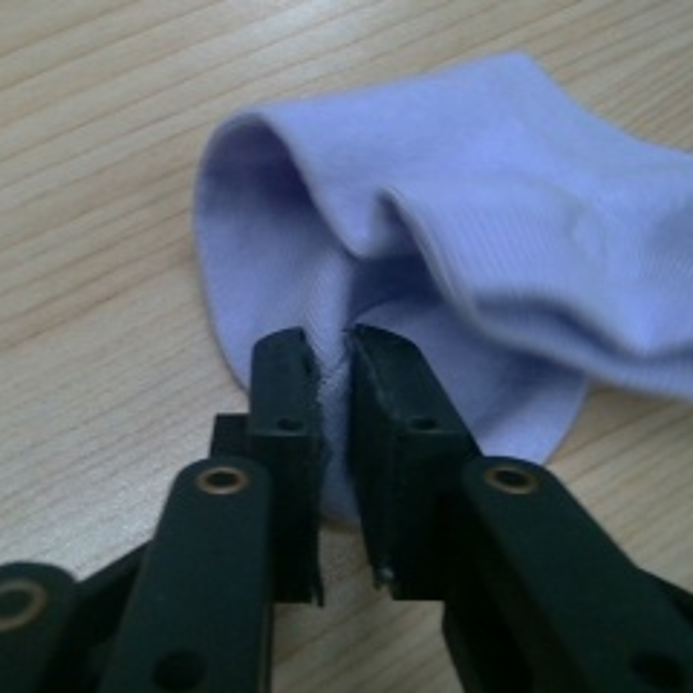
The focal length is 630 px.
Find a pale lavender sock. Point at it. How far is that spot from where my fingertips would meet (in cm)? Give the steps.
Where the fingertips would meet: at (322, 382), depth ≈ 11.2 cm
Pale lavender sock: at (434, 209), depth ≈ 8.1 cm
Ahead = object depth - fingertip depth = 8.1 - 11.2 = -3.1 cm
Right of the fingertips ≈ 1.1 cm
Down from the fingertips ≈ -2.4 cm
Straight-line distance = √(ahead² + right² + down²) = √((-3.1)² + 1.1² + (-2.4)²) = 4.1 cm
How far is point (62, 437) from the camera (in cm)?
11.0
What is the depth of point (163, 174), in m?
0.133
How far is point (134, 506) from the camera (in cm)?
10.5
